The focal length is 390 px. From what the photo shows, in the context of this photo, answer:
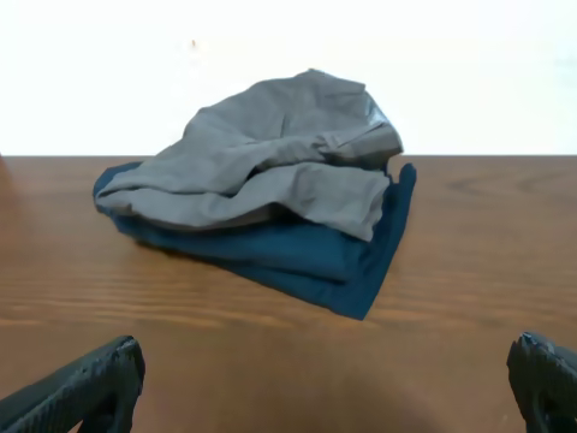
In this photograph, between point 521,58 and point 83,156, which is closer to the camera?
point 521,58

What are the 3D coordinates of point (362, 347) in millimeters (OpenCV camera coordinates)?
(61, 107, 314)

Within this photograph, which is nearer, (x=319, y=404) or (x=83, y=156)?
(x=319, y=404)

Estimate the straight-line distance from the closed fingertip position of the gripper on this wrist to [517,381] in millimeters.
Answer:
46

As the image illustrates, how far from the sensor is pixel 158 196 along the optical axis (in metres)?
0.331

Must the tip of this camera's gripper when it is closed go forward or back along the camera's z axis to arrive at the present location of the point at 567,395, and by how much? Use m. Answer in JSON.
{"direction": "back", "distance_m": 0.028}

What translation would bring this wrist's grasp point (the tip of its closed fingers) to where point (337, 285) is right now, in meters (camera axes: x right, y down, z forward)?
(0.035, 0.027, 0.249)

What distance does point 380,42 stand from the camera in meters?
0.530

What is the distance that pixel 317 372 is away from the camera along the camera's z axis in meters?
0.298

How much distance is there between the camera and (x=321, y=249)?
326 millimetres

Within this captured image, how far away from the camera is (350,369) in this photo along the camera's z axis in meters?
0.297

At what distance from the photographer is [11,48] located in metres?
0.591

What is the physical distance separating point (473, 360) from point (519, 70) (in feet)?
1.444

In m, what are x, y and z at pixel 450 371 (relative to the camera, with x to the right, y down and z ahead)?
(0.124, 0.119, 0.287)

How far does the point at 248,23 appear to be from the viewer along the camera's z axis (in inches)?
21.13

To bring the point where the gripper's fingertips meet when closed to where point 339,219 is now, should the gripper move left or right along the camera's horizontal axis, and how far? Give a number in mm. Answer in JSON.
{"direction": "right", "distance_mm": 36}

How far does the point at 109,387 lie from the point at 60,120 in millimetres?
667

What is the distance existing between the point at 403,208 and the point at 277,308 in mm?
181

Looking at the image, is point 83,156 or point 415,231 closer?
point 415,231

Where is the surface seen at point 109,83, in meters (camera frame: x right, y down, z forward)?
(-0.261, -0.196, 0.603)

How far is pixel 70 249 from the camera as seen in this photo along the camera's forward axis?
456 mm

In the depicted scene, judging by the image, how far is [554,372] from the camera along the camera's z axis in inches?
2.81

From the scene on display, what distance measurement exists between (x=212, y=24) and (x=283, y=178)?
34.6 centimetres

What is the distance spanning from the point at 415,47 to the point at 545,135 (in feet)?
0.833

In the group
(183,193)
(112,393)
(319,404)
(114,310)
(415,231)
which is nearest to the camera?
(112,393)

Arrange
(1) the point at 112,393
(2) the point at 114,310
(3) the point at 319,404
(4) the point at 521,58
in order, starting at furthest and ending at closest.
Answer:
(4) the point at 521,58
(2) the point at 114,310
(3) the point at 319,404
(1) the point at 112,393

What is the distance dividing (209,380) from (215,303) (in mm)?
81
